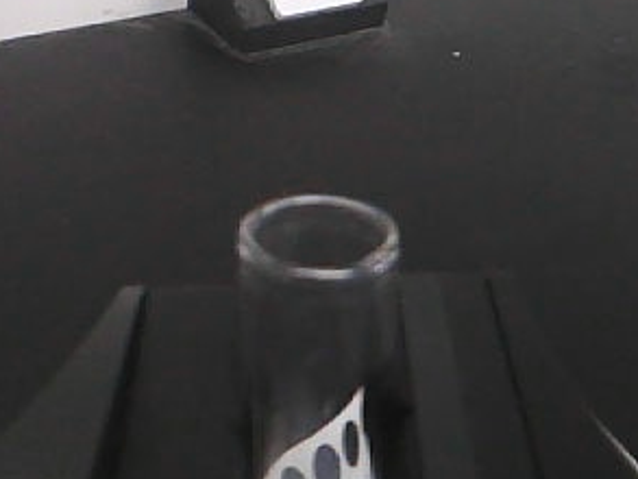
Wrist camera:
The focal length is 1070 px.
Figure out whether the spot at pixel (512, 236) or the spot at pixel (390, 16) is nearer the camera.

the spot at pixel (512, 236)

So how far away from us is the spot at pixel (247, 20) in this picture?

0.843 meters

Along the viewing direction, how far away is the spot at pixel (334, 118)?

0.792 meters

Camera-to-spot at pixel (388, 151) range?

0.766 meters

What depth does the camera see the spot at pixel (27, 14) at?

0.820 meters

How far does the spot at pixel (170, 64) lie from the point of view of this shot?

0.822 meters

